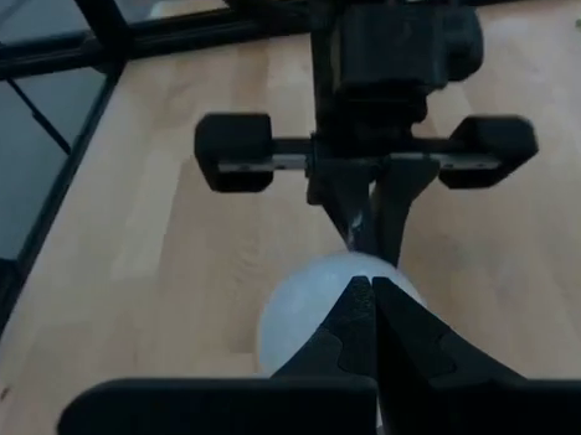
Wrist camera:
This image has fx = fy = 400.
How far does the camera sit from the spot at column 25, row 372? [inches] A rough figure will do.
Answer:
Its depth is about 12 inches.
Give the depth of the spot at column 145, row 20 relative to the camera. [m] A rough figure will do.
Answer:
I'd estimate 0.62 meters.
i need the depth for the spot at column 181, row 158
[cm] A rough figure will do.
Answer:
Roughly 44 centimeters.
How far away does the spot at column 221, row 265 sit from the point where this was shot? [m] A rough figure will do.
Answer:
Somewhere near 0.34 meters.
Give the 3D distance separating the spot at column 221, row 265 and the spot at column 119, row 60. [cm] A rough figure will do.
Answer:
Looks like 41 centimeters.
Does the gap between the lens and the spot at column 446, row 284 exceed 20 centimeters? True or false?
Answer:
True.
